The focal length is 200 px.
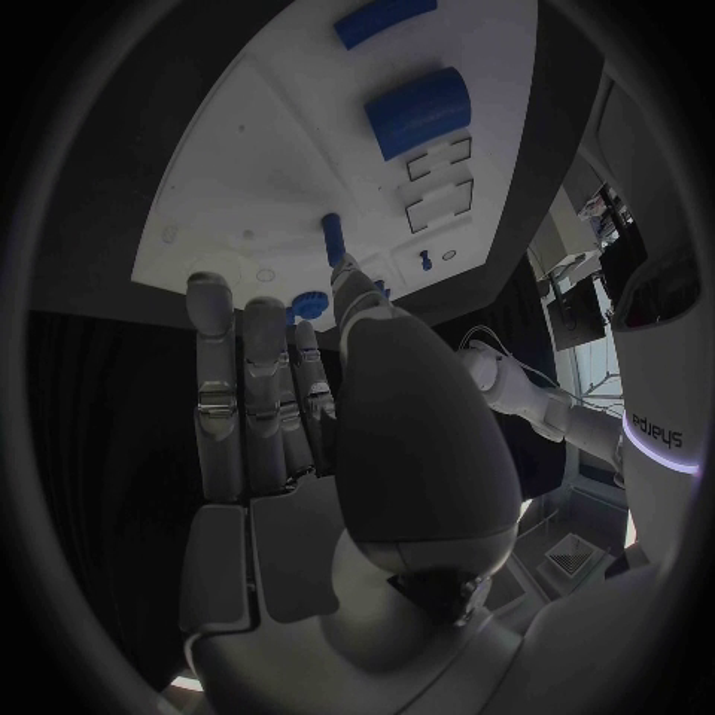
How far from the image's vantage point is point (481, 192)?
0.162 m

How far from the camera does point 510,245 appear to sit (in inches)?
10.79

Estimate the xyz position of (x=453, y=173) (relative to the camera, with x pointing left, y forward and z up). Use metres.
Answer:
(-0.086, 0.130, 0.124)

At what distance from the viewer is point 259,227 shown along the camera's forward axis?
144 mm

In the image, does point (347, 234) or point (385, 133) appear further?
point (347, 234)

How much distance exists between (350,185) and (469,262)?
0.270 metres

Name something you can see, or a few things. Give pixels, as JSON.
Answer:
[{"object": "white housing", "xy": [657, 426]}]

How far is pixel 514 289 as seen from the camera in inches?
45.74

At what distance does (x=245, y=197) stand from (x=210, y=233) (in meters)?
0.042

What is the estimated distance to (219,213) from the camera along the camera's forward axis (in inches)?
4.57

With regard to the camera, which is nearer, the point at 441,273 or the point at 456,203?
the point at 456,203

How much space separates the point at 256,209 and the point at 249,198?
0.011 meters

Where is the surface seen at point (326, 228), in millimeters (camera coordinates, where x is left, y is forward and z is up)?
(21, 155, 86)

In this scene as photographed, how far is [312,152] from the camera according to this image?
0.337ft

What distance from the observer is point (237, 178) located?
3.90 inches

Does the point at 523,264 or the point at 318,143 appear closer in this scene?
the point at 318,143

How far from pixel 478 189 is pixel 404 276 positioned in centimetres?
16.3

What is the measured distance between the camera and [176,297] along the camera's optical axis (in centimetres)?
19.6
